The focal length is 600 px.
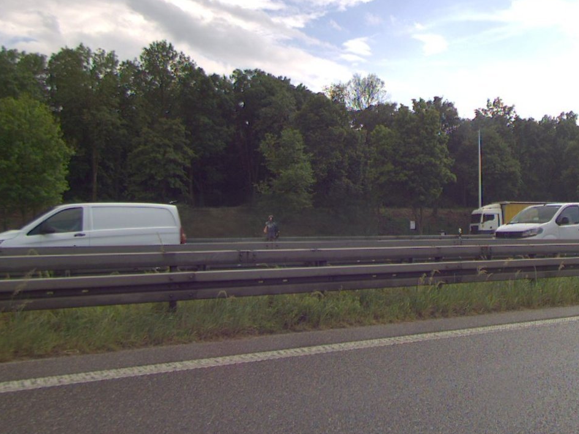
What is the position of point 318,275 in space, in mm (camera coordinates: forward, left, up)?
(7863, -396, -728)

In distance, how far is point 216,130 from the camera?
74.9 m

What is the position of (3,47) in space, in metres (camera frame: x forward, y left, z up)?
(63.97, 28.48, 16.44)

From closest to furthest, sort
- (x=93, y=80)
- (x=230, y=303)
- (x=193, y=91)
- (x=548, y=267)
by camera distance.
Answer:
(x=230, y=303) < (x=548, y=267) < (x=193, y=91) < (x=93, y=80)

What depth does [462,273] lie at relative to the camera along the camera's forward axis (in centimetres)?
885

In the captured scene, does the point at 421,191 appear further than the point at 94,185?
No

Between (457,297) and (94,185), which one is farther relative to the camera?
(94,185)

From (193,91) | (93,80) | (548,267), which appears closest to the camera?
(548,267)

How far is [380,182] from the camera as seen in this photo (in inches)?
1765

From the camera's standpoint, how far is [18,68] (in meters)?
58.0

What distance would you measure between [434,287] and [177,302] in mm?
3509

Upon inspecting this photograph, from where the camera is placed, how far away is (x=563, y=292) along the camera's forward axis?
9.27 meters

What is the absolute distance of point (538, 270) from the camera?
31.2ft

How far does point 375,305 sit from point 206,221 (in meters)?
9.24

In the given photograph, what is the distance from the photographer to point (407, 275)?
840 cm

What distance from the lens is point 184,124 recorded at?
69595 millimetres

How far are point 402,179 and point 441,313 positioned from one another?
36871 mm

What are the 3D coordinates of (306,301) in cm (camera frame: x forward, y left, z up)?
(754, -22, -101)

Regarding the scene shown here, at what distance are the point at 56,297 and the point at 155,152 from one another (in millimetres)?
56720

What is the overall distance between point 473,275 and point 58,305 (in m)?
5.68

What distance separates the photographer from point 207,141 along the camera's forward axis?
222 feet

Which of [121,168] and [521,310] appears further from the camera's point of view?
[121,168]

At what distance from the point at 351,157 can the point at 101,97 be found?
27254mm
